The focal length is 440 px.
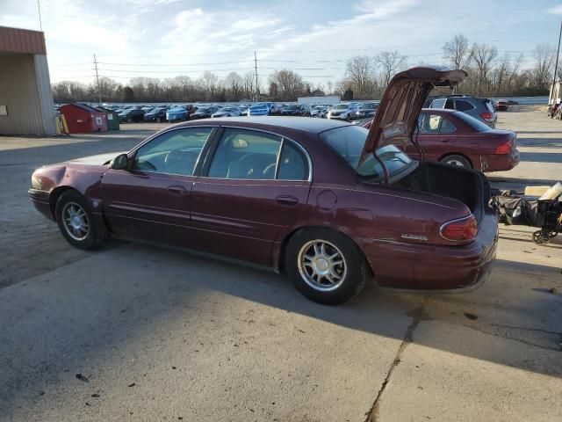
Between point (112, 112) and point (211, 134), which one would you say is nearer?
point (211, 134)

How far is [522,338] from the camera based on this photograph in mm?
3162

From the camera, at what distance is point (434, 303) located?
374 cm

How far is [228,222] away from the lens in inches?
155

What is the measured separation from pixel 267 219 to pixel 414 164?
5.49 feet

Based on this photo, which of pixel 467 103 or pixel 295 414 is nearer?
pixel 295 414

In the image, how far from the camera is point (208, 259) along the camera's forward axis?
4680 mm

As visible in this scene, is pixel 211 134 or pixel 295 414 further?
pixel 211 134

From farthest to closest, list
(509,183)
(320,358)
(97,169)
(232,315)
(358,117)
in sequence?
(358,117) → (509,183) → (97,169) → (232,315) → (320,358)

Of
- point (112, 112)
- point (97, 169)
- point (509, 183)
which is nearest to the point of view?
point (97, 169)

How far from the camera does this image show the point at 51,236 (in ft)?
18.5

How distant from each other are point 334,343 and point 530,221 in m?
2.83

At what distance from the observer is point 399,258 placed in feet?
10.6

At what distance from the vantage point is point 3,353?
303cm

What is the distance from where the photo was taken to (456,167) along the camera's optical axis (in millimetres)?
4492

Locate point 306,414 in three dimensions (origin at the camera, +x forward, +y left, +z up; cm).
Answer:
(244, -14, -112)

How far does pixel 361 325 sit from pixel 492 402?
1064mm

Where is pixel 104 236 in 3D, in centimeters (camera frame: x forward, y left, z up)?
(488, 195, -29)

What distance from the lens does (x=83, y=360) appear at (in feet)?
9.67

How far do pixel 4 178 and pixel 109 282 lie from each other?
27.4ft

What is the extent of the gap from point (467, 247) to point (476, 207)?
2.70 feet

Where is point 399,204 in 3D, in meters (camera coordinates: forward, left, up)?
(3.20, -0.86, 0.05)

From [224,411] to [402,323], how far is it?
1.59m
